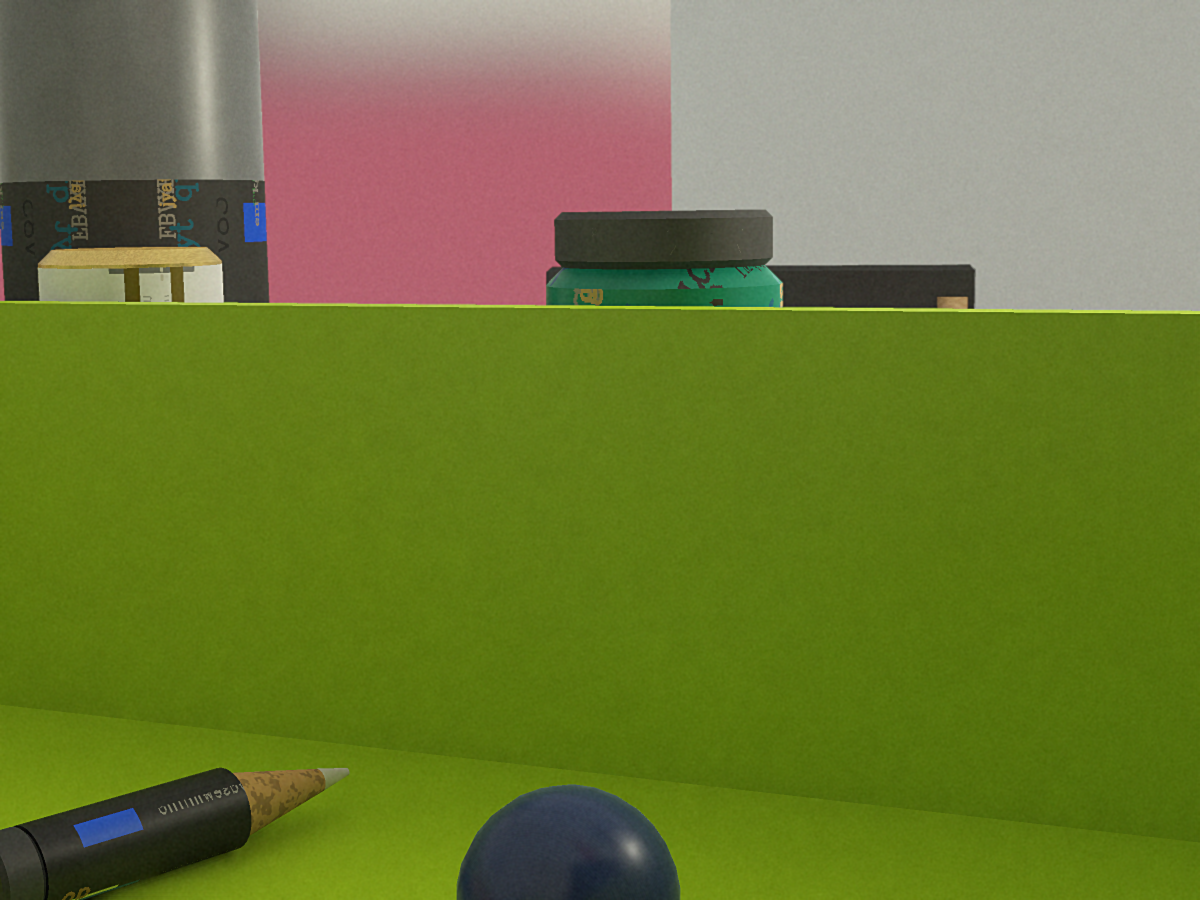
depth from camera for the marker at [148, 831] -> The camera is 0.364 m from the marker at [148, 831].
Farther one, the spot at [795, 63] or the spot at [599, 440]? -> That would be the spot at [795, 63].
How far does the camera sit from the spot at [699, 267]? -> Somewhere near 0.453 m.
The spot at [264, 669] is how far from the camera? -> The camera is 0.472 m from the spot at [264, 669].
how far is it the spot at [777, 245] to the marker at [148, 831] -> It comes to 5.065 m.
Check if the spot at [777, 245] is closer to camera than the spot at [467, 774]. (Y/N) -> N
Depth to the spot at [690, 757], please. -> Around 0.429 m.
